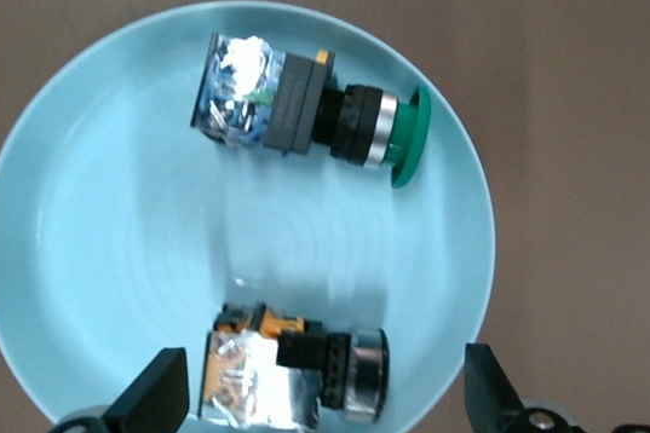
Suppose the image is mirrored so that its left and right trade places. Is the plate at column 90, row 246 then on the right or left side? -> right
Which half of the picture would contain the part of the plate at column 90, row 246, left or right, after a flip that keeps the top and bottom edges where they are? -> right
